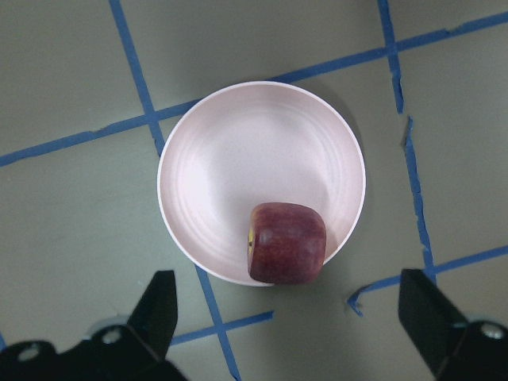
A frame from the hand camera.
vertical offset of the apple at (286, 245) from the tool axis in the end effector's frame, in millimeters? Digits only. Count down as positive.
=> 39
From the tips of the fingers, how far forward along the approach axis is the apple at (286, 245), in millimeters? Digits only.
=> 146
